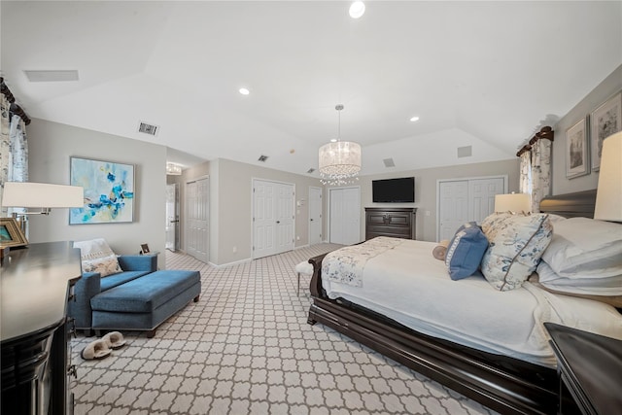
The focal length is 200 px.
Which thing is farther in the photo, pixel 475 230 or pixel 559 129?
pixel 559 129

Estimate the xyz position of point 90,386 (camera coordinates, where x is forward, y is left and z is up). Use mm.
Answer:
(1422, 1529, -1242)

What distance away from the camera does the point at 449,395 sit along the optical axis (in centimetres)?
139

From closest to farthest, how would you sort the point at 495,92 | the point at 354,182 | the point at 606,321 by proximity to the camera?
the point at 606,321 < the point at 495,92 < the point at 354,182

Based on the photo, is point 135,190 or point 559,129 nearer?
point 559,129

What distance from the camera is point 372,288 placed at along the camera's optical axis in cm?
175

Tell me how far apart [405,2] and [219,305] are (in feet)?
11.2

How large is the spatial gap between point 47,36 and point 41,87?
94 centimetres

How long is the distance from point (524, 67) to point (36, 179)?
206 inches

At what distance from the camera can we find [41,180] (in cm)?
246

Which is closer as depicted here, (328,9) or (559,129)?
(328,9)

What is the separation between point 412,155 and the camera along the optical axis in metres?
4.87

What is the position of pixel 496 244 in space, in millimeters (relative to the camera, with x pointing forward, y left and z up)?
(1413, -1278, -255)

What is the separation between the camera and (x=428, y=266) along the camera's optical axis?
5.77 feet

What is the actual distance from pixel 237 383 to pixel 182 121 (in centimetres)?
341

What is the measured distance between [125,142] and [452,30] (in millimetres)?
4212

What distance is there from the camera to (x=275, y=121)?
11.7 ft

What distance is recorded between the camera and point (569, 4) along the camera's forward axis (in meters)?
1.26

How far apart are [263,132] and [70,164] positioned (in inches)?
106

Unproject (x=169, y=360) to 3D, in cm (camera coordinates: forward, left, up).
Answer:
(167, 115, -125)

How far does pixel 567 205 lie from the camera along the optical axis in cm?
190

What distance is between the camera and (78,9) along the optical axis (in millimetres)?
1351

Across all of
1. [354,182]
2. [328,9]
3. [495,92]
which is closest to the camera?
[328,9]
